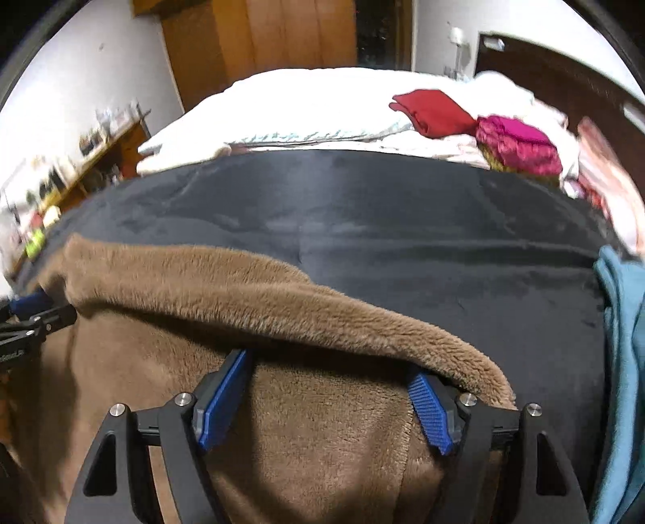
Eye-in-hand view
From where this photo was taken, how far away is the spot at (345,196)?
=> 8.2 inches or so.
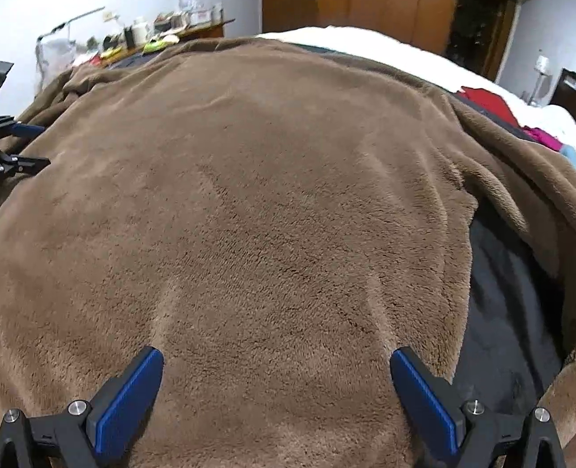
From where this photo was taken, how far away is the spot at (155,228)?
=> 5.9 inches or so.
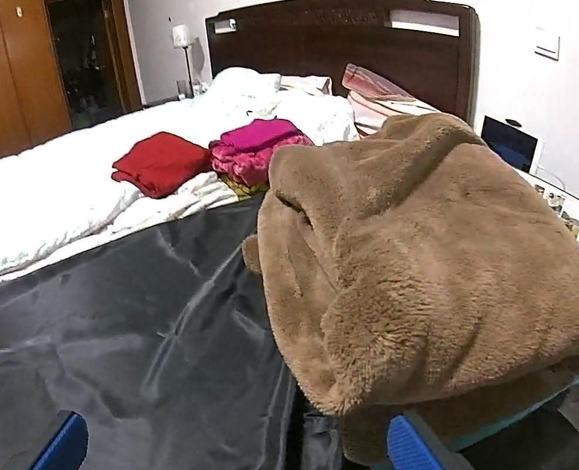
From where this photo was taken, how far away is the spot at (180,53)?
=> 104.1 inches or so.
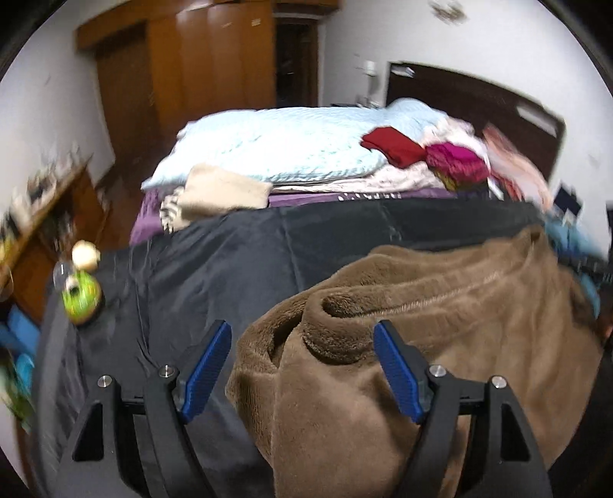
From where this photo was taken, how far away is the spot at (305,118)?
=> 51.0 inches or so.
